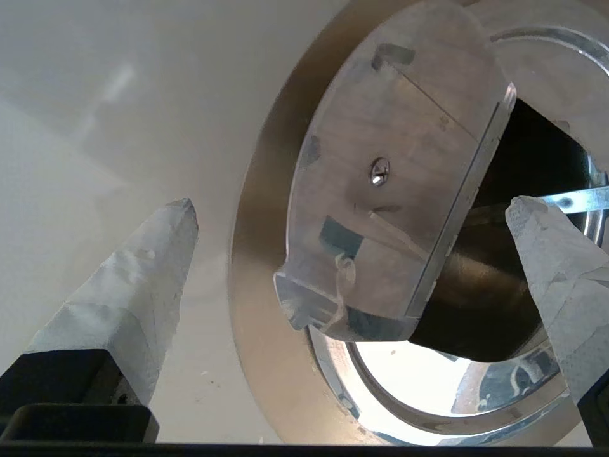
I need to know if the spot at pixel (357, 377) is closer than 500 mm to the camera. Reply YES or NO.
YES.
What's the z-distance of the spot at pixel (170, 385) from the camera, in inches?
6.9 in.
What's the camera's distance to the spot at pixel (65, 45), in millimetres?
137 mm.
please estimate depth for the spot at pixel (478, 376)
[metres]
0.238 m.
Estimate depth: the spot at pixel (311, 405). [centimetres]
20.5 cm.
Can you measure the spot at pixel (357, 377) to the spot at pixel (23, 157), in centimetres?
17.0 cm.
